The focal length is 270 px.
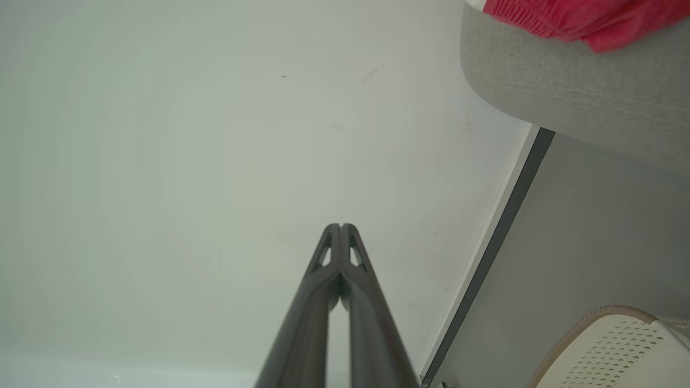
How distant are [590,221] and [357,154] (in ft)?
1.561

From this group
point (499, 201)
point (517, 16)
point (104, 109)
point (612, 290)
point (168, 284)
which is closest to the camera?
point (517, 16)

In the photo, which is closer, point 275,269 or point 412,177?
point 412,177

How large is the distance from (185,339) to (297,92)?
86.1cm

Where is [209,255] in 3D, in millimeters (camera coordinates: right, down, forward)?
(-357, 107, 698)

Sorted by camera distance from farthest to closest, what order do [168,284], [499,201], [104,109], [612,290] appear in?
1. [168,284]
2. [499,201]
3. [104,109]
4. [612,290]

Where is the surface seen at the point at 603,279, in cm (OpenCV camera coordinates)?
(46.8, 11.6, 45.0)

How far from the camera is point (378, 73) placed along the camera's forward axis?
0.500 meters

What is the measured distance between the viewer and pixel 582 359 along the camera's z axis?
0.355 metres

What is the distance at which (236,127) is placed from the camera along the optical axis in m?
0.543

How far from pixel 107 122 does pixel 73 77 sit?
97mm

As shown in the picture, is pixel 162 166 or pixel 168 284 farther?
pixel 168 284

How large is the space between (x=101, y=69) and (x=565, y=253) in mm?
995

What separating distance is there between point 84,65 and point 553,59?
734mm

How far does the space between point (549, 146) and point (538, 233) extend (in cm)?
20.1

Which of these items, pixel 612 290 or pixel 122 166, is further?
pixel 122 166

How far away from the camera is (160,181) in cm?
59.3

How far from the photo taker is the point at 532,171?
59.6 cm

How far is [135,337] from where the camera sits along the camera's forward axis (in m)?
0.851

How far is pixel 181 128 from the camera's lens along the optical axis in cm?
54.0

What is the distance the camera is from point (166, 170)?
0.581m

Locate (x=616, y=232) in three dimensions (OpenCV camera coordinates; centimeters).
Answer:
(47.8, 3.0, 43.6)

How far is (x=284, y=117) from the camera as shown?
1.757 feet
